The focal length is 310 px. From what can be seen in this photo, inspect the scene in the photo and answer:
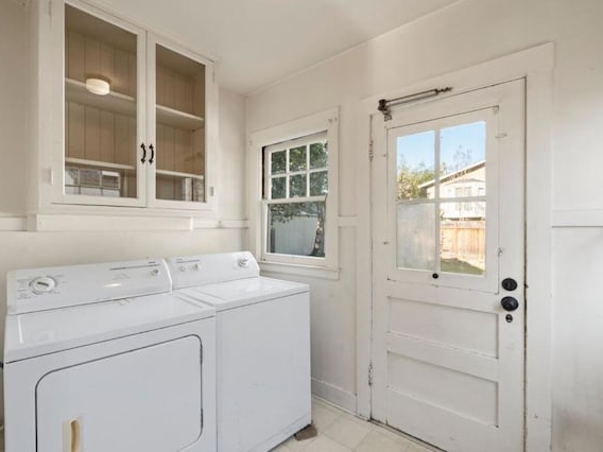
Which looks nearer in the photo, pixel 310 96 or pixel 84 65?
pixel 84 65

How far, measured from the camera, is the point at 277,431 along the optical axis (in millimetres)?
1823

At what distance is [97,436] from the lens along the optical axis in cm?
114

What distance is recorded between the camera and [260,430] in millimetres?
1737

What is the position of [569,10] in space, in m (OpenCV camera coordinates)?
(1.20, -0.97, 1.46)

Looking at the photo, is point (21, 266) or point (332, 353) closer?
point (21, 266)

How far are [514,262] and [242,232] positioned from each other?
2002 mm

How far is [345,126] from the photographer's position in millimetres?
2201

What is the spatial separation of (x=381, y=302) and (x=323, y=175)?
3.33 feet

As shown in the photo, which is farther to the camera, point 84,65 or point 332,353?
point 332,353

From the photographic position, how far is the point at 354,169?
2.17 meters

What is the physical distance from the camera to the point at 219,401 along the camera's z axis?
1549mm

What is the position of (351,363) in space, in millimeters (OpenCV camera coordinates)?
(344, 944, 2175)

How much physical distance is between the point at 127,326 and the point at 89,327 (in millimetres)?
140

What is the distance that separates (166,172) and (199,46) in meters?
0.87

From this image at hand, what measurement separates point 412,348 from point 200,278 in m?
1.37

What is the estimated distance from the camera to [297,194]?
2.58 m

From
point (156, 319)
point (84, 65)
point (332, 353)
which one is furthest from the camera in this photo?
point (332, 353)

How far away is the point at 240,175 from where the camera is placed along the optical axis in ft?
9.22

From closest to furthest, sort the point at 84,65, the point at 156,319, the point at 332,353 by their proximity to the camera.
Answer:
1. the point at 156,319
2. the point at 84,65
3. the point at 332,353

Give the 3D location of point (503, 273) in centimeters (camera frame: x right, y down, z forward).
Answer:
(102, 24, 162)

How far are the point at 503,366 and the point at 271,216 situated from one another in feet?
6.22

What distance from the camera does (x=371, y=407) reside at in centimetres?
207
